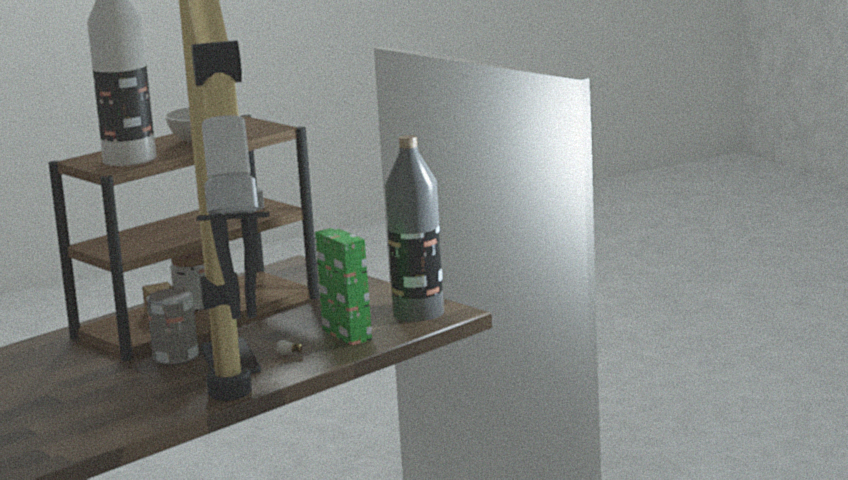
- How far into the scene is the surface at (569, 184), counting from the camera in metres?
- 3.16 m
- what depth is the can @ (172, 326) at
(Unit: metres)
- 2.86 m
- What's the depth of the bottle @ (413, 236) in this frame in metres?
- 2.97 m
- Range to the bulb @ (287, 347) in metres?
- 2.89 m
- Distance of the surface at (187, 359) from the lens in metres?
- 2.89 m
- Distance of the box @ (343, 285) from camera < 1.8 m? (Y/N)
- N
